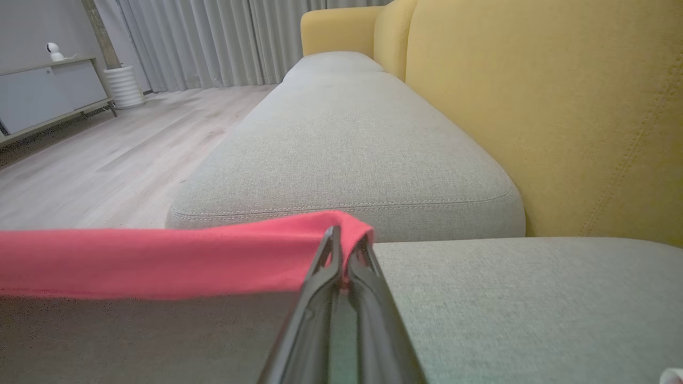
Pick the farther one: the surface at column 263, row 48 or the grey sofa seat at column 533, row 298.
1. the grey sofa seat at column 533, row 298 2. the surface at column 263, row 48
2

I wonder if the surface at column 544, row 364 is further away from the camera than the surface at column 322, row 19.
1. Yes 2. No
2

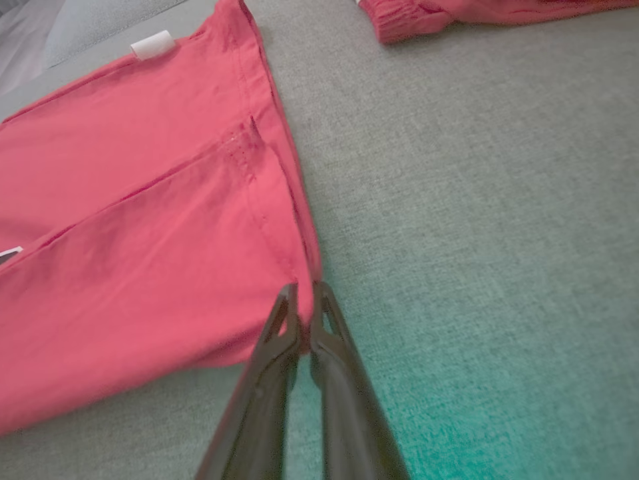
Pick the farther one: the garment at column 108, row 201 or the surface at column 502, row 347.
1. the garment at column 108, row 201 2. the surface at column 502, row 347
1

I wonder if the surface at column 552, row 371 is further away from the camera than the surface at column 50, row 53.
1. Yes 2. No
2

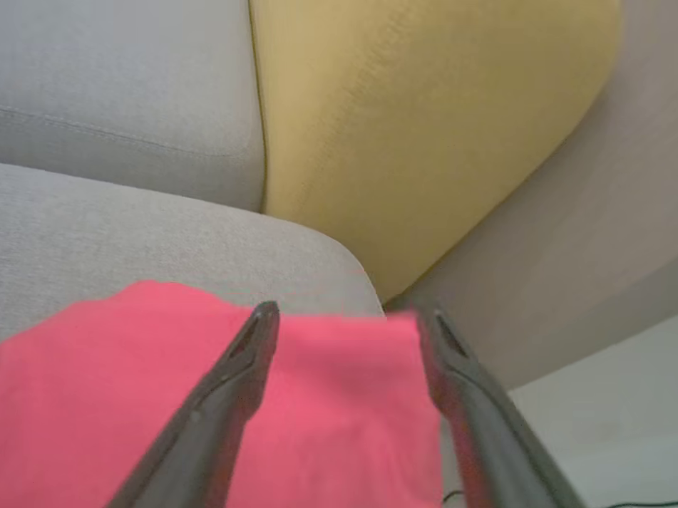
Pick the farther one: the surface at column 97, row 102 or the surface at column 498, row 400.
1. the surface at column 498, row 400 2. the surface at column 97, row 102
2

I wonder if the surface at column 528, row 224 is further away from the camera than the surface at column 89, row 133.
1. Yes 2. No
1

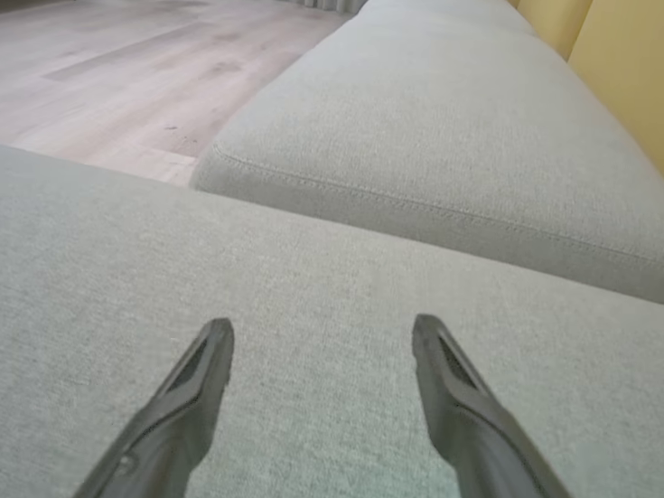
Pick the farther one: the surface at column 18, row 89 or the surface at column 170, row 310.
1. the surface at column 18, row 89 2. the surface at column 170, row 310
1

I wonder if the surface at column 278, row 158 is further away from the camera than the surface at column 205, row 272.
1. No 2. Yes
2

